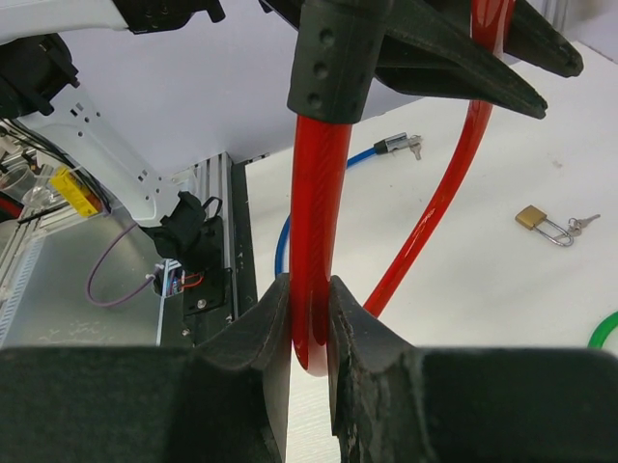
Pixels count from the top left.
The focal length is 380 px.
- sensor-to-spot at pixel column 512, row 285 distance (mm): 473
- sensor-to-spot at pixel column 373, row 105 distance (mm): 816
- sensor-to-spot at pixel column 363, row 294 distance (mm): 528
- sensor-to-spot at pixel column 235, row 161 distance (mm): 883
- sensor-to-spot at pixel column 148, row 260 distance (mm): 709
- sensor-to-spot at pixel column 223, row 311 distance (mm): 583
- measured depth of the spot at pixel column 377, row 278 (mm): 538
